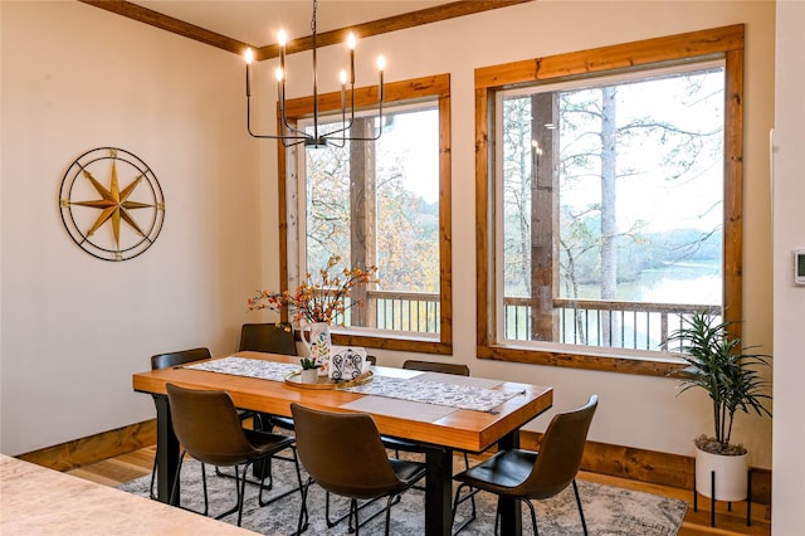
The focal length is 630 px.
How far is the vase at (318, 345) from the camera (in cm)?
305.7
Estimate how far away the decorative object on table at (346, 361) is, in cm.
300.0
